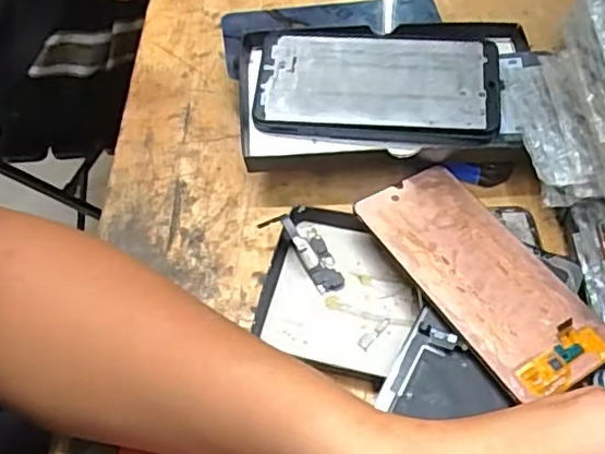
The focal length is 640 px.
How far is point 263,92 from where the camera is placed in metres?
0.41

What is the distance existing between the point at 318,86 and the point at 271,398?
8.90 inches

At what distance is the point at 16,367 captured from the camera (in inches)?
11.33

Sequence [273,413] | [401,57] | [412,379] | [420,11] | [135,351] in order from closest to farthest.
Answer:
[273,413]
[135,351]
[412,379]
[401,57]
[420,11]

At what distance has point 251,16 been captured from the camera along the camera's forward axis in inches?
18.70

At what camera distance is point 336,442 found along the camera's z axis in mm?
238

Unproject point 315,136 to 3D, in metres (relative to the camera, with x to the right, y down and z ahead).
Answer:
(0.008, -0.057, 0.404)

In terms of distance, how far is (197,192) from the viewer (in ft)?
1.37

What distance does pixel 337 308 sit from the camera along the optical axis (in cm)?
36.6

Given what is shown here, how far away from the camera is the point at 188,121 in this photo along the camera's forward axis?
0.45 meters

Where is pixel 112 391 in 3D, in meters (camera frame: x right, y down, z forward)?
(-0.081, 0.070, 0.278)

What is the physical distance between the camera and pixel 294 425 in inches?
9.66

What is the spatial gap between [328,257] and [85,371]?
0.16 m

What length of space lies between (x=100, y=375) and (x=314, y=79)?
0.23 metres

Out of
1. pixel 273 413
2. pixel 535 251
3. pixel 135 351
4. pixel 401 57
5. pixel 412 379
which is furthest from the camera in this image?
pixel 401 57

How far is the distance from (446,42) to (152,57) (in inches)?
8.60

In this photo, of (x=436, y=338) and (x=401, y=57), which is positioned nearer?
(x=436, y=338)

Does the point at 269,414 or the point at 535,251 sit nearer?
the point at 269,414

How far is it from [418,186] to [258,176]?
103 millimetres

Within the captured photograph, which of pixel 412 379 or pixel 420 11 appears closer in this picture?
pixel 412 379

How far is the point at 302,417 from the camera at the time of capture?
9.67 inches

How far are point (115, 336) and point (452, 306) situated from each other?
0.551ft

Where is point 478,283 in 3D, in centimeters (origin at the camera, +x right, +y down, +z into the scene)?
(9.5, 3.0, 34.2)
